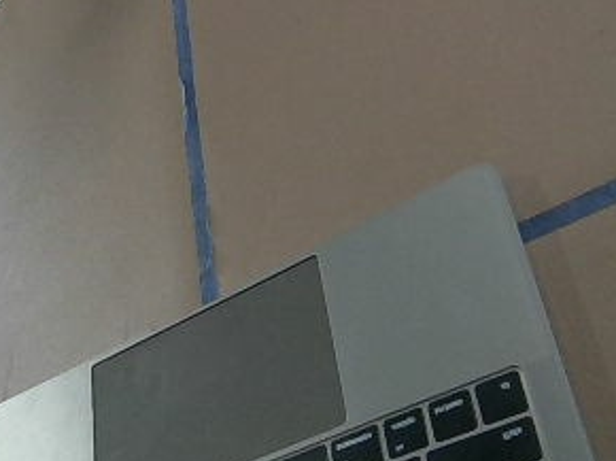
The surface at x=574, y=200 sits 39.3cm from the camera.
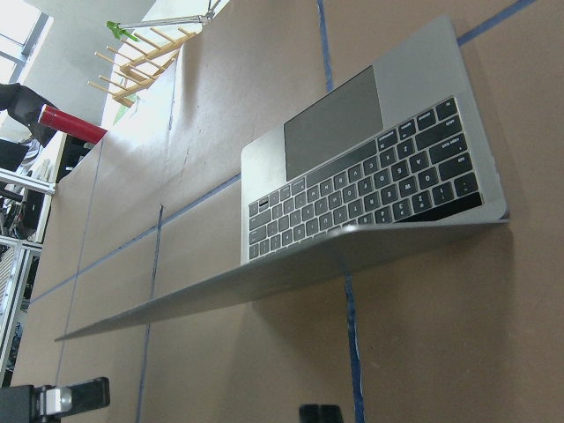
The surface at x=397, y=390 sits 32.0cm from the camera.
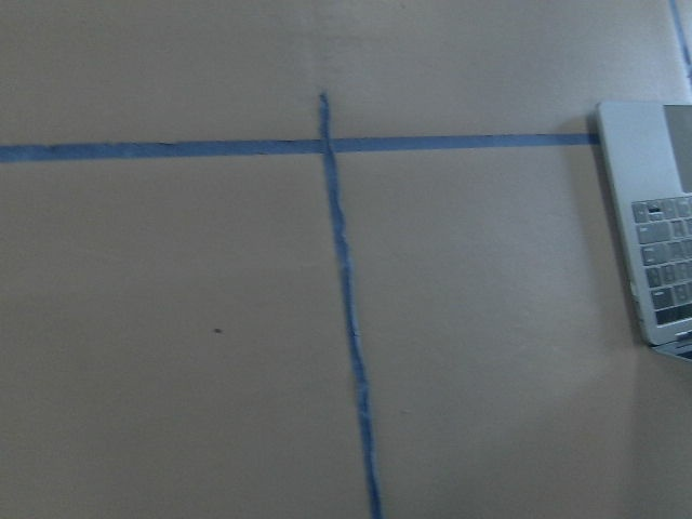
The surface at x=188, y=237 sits 29.1cm from the camera.
